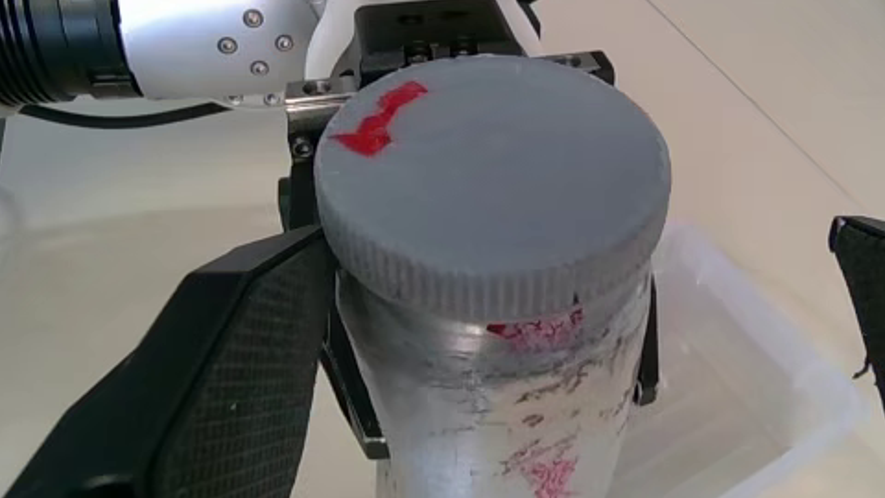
(1) How wide is the grey lid @ (511, 198) where the fingers would close on it? Tell me briefly.
Solution: 44 mm
(2) Estimate depth: the grey lid @ (511, 198). Tell me briefly.
Solution: Approximately 89 mm.
